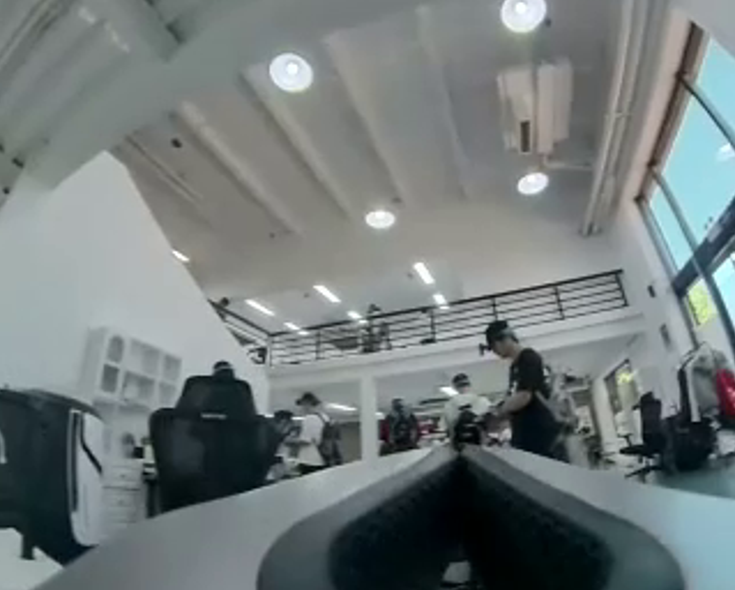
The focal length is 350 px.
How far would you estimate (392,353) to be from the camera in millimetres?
6572

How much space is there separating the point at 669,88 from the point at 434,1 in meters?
4.236

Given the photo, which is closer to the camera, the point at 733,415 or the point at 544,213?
the point at 733,415

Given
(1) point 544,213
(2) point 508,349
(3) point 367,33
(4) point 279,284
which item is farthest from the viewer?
(4) point 279,284

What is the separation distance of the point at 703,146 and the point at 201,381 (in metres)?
5.327

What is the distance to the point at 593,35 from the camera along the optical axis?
3.371 meters

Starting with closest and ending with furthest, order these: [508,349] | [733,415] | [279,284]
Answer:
[508,349], [733,415], [279,284]

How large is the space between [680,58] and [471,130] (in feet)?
11.708

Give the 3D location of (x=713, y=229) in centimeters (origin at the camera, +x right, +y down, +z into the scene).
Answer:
(408.0, -77.7, 278.5)

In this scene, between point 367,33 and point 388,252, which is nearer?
point 367,33

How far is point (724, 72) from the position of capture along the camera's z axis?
6.410ft

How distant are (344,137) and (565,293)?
16.703ft

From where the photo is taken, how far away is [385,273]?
7174 mm

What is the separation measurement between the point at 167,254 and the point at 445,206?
5440 millimetres

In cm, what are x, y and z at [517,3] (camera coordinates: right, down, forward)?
(149.1, -329.4, 286.7)

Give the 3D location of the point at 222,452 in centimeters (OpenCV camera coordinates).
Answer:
(-60.0, 62.7, 134.5)

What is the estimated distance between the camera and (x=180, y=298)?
429.0 centimetres

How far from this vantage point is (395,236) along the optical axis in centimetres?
745.8

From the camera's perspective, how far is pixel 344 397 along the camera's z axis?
6.944 m

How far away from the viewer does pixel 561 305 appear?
221.46 inches

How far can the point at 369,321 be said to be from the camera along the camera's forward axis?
7.472 meters

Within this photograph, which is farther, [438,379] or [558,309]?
[438,379]

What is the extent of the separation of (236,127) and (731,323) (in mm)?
8106
